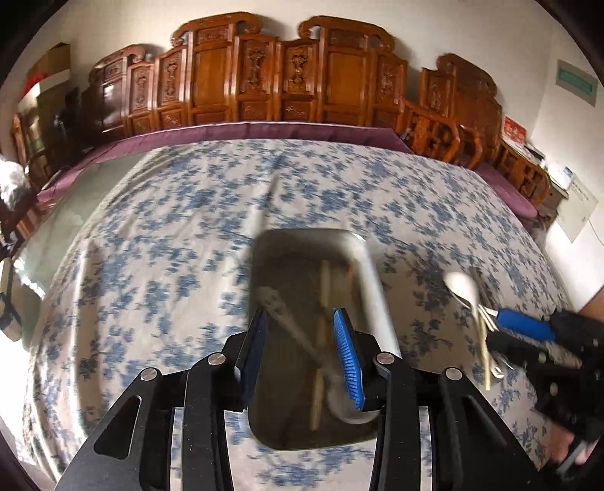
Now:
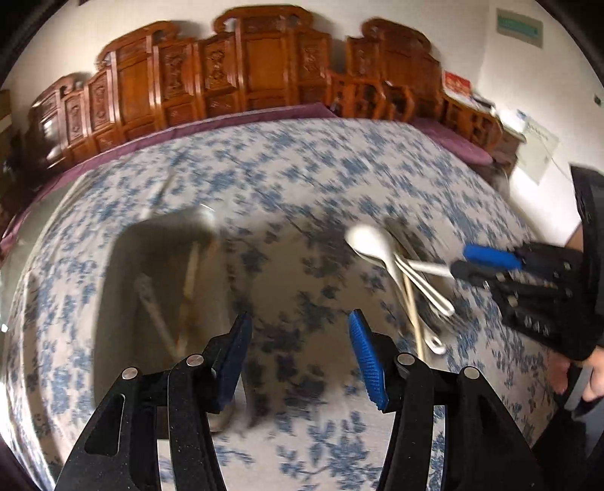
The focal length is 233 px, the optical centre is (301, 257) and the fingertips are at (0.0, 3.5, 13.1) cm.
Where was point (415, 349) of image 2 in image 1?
[484, 374]
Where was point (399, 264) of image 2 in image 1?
[479, 308]
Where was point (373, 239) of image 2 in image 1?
[466, 285]
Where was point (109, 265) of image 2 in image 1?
[248, 269]
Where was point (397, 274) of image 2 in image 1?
[477, 315]
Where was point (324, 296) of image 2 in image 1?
[431, 326]
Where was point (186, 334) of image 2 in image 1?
[329, 350]
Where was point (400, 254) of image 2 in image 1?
[479, 300]
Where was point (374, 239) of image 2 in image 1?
[466, 284]
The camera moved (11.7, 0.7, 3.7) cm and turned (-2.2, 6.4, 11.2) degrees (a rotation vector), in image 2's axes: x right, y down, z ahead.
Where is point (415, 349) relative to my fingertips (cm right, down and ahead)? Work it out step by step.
In image 1: (484, 374)
Lens distortion: too large to triangulate
Estimated depth ~ 18.2 cm
Right of the camera ~ 10.4 cm
Down from the camera ~ 8.4 cm
From the fingertips = (right, down, depth) - fingertips = (10.4, 8.4, 18.2) - (0.0, 3.5, 13.1) = (10.4, 4.9, 5.1) cm
Between the fingers? no
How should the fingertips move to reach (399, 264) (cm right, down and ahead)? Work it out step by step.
In image 1: (479, 308)
Lens distortion: too large to triangulate
Estimated depth ~ 22.6 cm
Right of the camera ~ 10.1 cm
Down from the camera ~ 0.8 cm
From the fingertips = (right, down, depth) - fingertips = (10.1, 0.8, 22.6) - (0.0, 3.5, 13.1) = (10.1, -2.7, 9.5) cm
Between the fingers? no
